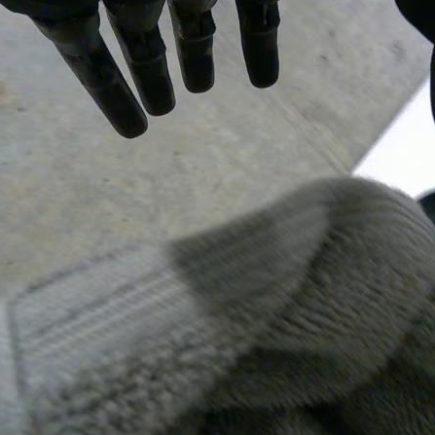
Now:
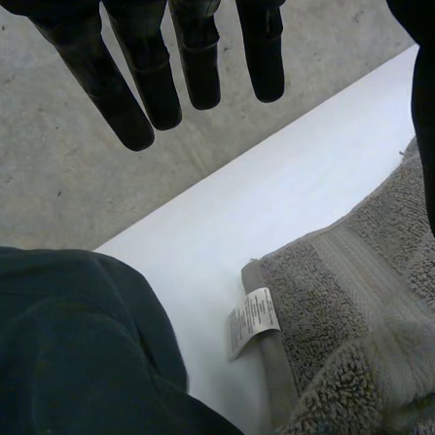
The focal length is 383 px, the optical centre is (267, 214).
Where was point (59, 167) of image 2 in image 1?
[207, 208]
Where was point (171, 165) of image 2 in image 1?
[311, 174]
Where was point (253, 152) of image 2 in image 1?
[392, 132]
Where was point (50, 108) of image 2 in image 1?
[184, 149]
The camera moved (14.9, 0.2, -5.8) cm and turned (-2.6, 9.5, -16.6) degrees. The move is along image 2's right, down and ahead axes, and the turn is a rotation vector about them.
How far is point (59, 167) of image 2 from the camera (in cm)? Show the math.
In image 1: (207, 208)
Lens distortion: small
With the camera's turn undone = (207, 208) rotated by (2.6, -9.5, 16.6) degrees = (147, 163)
Parallax in x = 147 - 59 = 88 px
Pixels from centre = 147 - 267 = -120 px
Depth = (focal length × move right - pixels from centre × move ahead) / parallax = (383 × 14.9 - (-120) × (-5.8)) / 88 = (5706.7 - 696) / 88 = 5010.7 / 88 = 56.9 cm
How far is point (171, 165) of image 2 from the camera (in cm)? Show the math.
In image 1: (311, 174)
Lens distortion: small
With the camera's turn undone = (311, 174) rotated by (2.6, -9.5, 16.6) degrees = (260, 162)
Parallax in x = 260 - 171 = 89 px
Pixels from centre = 260 - 267 = -7 px
Depth = (focal length × move right - pixels from centre × move ahead) / parallax = (383 × 14.9 - (-7) × (-5.8)) / 89 = (5706.7 - 40.6) / 89 = 5666.1 / 89 = 63.7 cm
